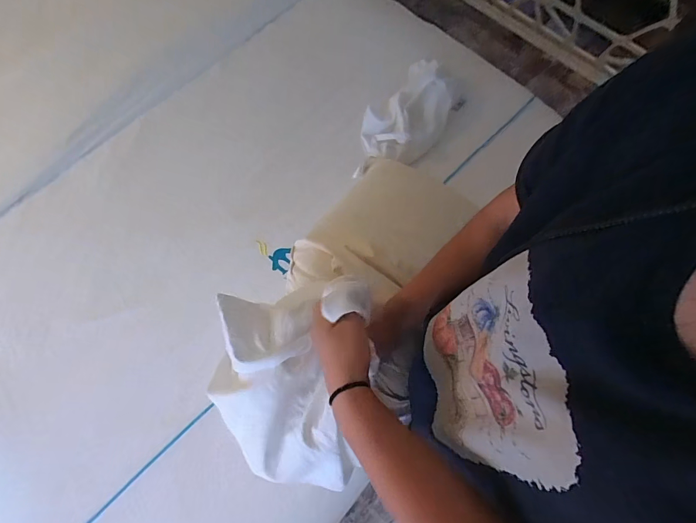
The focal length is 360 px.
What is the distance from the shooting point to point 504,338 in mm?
269

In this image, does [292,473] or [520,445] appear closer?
[520,445]

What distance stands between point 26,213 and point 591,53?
1.90m

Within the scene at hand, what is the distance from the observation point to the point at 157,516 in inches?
28.47

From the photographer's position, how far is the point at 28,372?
807 mm

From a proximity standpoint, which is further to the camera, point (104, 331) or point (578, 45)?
point (578, 45)

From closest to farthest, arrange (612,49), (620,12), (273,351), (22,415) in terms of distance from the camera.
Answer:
(273,351), (22,415), (612,49), (620,12)

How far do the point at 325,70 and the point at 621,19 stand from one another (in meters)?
1.28

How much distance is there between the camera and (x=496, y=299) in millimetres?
299

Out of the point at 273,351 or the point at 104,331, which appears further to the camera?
the point at 104,331

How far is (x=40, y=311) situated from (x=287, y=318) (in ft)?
2.44

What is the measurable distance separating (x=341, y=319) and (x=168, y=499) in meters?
0.65

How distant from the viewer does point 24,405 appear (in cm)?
78.3

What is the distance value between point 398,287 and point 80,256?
778 mm

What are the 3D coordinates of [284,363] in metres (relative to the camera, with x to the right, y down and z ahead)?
(-0.082, 0.131, 0.465)

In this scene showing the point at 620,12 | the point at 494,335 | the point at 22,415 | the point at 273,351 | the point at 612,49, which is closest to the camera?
the point at 494,335

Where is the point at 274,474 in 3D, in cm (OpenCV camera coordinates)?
(-9.6, 28.0, 47.7)

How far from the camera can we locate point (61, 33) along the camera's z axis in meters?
1.36

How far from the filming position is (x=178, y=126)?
3.143ft

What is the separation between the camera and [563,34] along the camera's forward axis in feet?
5.04

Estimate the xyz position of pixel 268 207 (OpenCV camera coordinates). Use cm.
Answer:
(-20.5, -13.8, 93.2)

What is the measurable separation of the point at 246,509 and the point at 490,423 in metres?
0.72

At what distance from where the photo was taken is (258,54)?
1.08 m
